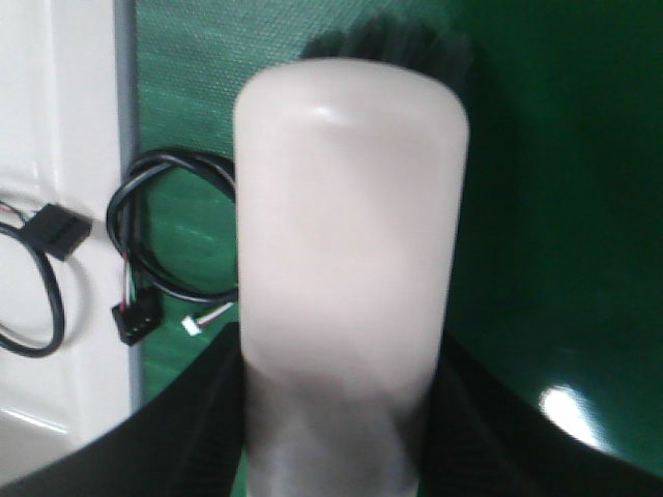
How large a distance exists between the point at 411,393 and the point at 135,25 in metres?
0.118

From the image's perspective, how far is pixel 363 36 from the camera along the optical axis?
0.129 m

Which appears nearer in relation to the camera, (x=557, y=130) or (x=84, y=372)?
(x=557, y=130)

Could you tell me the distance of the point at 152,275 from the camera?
16.3 centimetres

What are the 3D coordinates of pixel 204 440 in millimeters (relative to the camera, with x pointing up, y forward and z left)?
(-32, 79, 19)

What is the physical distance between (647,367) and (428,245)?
10.2cm

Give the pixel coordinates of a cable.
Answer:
(126, 246)

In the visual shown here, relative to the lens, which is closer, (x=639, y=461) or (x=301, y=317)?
(x=301, y=317)

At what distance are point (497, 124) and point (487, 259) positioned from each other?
0.126 feet

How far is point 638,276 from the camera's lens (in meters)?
0.139

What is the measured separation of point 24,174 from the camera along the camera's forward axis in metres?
0.165

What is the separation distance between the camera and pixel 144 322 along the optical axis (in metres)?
0.168

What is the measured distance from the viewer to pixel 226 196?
0.155 m

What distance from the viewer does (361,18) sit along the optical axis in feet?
0.418

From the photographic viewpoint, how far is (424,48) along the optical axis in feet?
0.413

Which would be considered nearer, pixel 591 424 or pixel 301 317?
pixel 301 317

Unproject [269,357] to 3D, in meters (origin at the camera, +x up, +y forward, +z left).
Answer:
(-0.023, 0.094, 0.011)

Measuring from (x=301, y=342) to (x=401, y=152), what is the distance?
0.037 metres
